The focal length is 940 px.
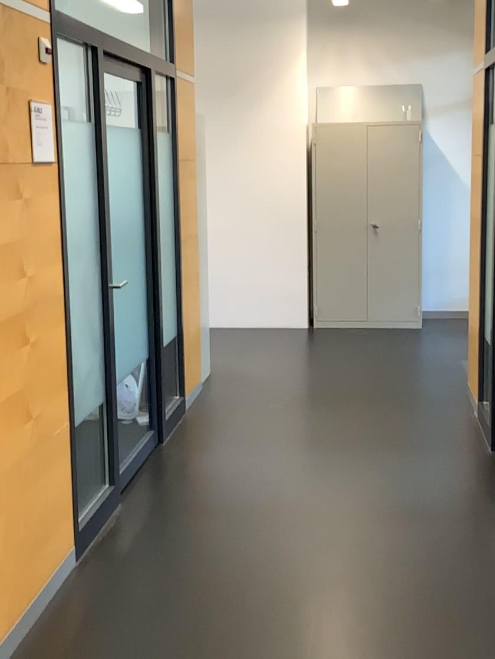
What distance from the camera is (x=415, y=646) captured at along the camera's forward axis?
306 centimetres

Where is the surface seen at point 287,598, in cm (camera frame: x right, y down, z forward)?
(14, 96, 341)

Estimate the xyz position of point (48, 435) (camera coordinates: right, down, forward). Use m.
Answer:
(-0.71, 0.38, 3.40)

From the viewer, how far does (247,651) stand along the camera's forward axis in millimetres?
3061

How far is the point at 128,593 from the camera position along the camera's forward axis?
3477 millimetres

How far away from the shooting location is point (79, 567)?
12.1ft

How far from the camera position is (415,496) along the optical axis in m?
4.36

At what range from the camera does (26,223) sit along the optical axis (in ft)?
10.4

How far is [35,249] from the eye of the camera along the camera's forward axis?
3271 mm

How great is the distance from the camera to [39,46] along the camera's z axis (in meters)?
3.25

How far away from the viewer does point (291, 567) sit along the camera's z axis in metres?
3.66

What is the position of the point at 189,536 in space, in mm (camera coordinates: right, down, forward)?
(-240, 864, 3978)
